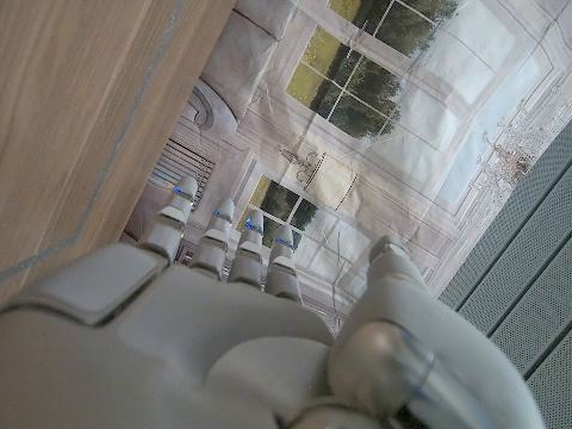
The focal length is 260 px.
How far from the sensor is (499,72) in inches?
26.71

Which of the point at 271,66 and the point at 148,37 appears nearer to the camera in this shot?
the point at 148,37

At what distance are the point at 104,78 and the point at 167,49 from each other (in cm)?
14.7

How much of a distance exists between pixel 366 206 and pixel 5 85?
0.720 m

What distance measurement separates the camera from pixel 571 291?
120.6 centimetres

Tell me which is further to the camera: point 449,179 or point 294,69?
point 449,179

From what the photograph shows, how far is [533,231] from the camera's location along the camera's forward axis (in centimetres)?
143.2

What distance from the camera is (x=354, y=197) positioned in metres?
0.755

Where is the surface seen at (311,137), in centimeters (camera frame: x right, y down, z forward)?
(6.3, -18.2, 69.7)

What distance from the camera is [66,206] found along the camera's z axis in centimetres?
32.6

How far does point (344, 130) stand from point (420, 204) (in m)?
0.272

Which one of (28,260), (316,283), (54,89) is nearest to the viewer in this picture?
(54,89)

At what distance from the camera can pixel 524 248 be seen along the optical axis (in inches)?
56.19

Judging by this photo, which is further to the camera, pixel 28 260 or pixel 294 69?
pixel 294 69

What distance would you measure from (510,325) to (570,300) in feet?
0.754

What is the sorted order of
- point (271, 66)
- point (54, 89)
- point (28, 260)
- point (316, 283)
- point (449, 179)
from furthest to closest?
point (316, 283), point (449, 179), point (271, 66), point (28, 260), point (54, 89)

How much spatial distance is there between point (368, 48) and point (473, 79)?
9.92 inches

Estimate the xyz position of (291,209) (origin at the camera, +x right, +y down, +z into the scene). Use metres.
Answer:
(0.012, -0.013, 0.755)

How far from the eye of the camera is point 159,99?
0.452 m

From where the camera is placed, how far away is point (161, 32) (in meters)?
0.350

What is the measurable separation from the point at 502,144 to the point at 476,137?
10.0 centimetres

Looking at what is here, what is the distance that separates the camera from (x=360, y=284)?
829 millimetres

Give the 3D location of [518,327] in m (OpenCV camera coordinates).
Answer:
(1.047, 0.475, 1.283)
